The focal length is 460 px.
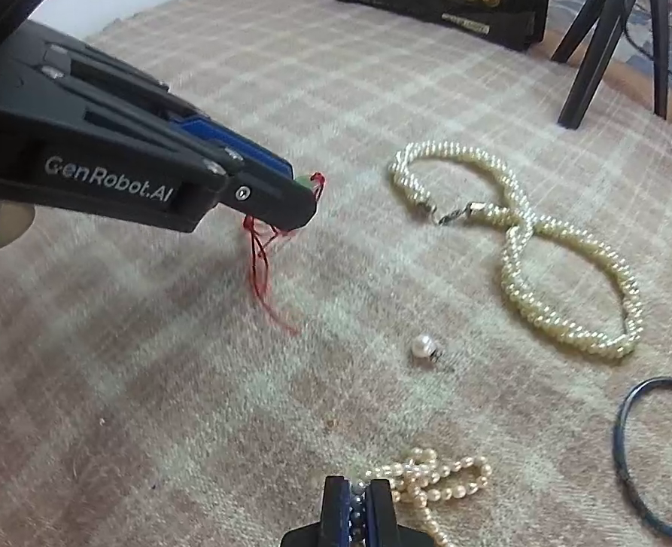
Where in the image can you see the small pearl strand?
(439, 485)

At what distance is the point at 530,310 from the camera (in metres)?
0.177

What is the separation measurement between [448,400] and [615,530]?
0.260ft

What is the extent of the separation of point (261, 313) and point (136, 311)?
5.5 cm

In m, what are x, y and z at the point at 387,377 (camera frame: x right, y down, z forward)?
(0.019, 0.037, 0.163)

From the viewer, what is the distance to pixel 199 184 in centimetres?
10.3

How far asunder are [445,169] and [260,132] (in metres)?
0.109

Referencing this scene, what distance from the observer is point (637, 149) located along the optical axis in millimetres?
278

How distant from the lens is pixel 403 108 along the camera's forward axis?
0.939 feet

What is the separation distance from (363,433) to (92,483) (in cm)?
10.0

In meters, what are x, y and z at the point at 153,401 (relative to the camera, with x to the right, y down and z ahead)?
(-0.068, 0.045, 0.157)

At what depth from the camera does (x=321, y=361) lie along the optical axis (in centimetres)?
16.7

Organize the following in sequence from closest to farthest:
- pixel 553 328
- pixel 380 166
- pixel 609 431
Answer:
pixel 609 431, pixel 553 328, pixel 380 166

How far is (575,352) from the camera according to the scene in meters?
0.168

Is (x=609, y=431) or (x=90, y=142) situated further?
(x=609, y=431)

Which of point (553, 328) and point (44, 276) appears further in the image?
point (44, 276)

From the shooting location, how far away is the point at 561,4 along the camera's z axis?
1.942 feet

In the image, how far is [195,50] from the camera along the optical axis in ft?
1.192
